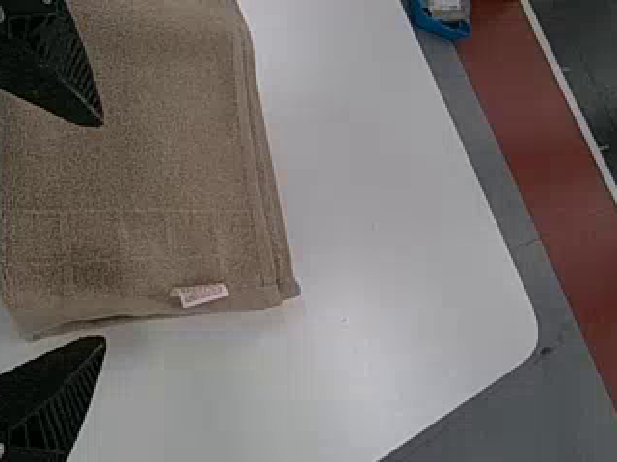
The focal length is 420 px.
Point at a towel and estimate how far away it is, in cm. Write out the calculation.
Location: (139, 206)
Edges: (2, 175), (266, 143)
Apparent size = sqrt((266 - 2)**2 + (175 - 143)**2) = 266 px
Actual size ~ 17.2 cm
Distance from the camera = focal length * actual size / apparent size = 420 * 17.2 / 266 = 27.2 cm
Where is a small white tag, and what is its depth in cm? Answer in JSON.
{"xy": [193, 295], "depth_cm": 24.0}
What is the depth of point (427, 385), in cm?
32.4
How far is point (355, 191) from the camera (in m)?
0.349
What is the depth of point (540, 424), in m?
1.559
